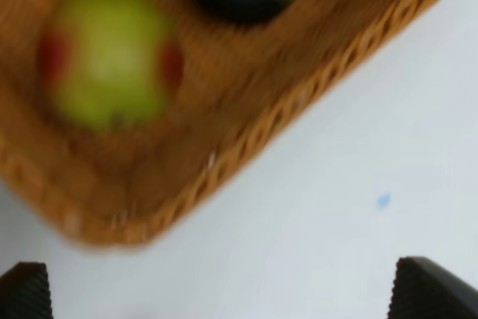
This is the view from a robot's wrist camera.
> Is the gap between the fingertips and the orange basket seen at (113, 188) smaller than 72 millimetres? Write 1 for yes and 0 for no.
0
